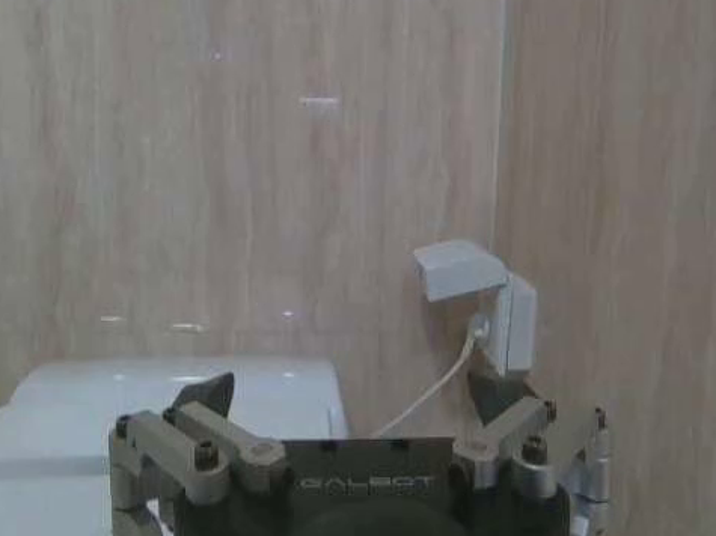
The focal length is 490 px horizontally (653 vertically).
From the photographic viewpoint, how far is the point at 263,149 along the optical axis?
75.1 centimetres

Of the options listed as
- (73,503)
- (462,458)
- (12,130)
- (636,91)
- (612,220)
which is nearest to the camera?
(462,458)

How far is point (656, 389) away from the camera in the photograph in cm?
47.3

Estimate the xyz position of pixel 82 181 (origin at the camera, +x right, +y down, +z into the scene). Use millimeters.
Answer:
(-419, -99, 715)

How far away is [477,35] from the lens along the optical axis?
776 mm

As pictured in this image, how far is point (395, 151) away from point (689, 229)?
43.3cm

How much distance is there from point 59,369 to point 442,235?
591 mm

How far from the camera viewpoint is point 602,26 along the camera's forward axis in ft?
1.797

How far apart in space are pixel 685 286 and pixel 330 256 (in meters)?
0.484

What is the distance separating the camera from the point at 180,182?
0.739 m

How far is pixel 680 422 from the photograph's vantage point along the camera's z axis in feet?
1.457

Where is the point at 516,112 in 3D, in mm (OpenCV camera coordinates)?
(239, -179, 747)

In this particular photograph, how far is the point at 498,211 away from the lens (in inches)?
31.72

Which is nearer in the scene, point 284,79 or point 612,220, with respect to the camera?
point 612,220

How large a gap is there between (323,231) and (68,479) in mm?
439

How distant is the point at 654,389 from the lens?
0.475 metres

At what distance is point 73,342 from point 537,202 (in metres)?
0.714

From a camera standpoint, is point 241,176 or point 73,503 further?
point 241,176

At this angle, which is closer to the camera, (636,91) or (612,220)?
(636,91)

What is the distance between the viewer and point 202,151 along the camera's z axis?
29.01 inches

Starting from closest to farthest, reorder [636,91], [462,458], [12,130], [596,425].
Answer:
[462,458] < [596,425] < [636,91] < [12,130]

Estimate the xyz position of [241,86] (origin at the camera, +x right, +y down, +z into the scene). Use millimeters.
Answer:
(-178, -210, 732)

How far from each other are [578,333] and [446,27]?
0.402 m
